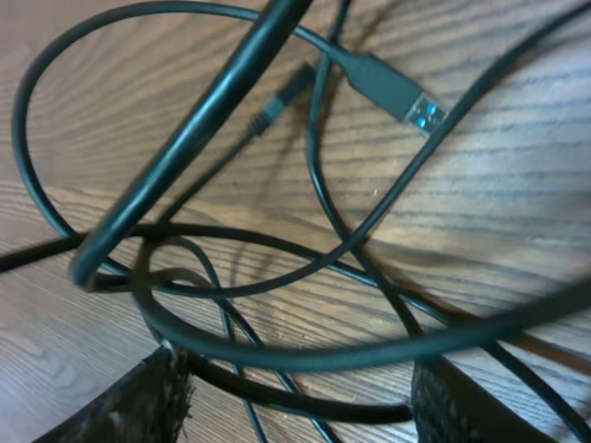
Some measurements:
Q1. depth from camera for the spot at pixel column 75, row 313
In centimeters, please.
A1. ~34.4 cm

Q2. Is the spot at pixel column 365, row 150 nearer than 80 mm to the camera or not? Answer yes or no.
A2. no

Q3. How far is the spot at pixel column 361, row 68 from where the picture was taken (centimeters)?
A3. ~16.6 cm

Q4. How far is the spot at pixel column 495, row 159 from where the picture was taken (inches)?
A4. ~5.5 in

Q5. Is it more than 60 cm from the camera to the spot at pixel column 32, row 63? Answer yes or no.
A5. no

